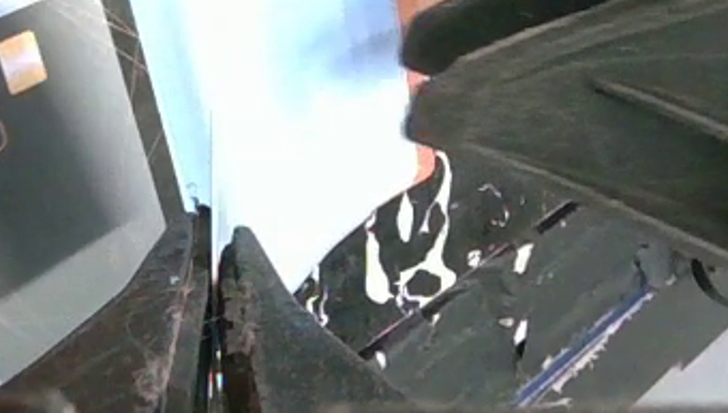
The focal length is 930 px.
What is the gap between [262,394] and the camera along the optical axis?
0.079 metres

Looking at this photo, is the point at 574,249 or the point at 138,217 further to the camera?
the point at 574,249

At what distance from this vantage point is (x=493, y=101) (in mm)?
186

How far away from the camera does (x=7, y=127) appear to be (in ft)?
0.596

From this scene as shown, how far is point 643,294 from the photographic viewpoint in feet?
1.384

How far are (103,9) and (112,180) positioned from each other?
0.039 m

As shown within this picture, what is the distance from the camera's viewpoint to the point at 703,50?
17.5 centimetres

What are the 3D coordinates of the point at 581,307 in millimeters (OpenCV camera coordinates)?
(84, 39, 386)

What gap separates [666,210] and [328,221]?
9.8 centimetres

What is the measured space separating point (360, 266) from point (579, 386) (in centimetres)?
15.8

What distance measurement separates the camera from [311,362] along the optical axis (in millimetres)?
89

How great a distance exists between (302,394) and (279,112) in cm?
15.9

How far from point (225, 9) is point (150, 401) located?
150 mm

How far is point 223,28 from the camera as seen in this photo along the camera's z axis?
0.213 meters

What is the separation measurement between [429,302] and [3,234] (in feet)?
0.519

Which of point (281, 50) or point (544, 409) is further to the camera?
point (281, 50)

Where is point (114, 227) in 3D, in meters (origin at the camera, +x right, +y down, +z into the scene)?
(-0.058, 0.005, 0.209)

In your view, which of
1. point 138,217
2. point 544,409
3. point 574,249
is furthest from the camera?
point 574,249

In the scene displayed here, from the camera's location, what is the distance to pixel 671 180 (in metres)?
0.189

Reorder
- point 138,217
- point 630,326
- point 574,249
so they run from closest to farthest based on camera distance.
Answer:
point 138,217 → point 574,249 → point 630,326

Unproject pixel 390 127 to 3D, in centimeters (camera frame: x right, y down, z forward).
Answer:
(0.7, -2.3, 26.5)

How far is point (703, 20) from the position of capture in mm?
172
